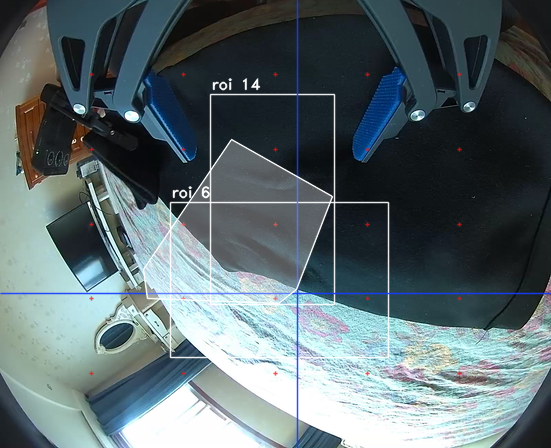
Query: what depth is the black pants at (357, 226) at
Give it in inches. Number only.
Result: 5.1
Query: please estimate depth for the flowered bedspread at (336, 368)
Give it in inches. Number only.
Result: 10.7
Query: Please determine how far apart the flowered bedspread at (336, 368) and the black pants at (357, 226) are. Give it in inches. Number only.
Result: 11.1
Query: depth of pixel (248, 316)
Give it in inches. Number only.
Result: 14.0
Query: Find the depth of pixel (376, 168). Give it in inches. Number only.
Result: 4.5
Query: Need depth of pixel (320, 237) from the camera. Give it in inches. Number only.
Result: 6.2
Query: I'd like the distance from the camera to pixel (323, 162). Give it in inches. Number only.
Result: 5.3
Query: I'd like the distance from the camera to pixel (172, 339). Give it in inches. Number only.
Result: 94.5
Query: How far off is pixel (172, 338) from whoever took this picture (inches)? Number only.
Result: 94.6
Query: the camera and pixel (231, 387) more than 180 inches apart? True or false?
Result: False.
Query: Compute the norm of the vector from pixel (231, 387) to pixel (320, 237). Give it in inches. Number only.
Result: 128.5
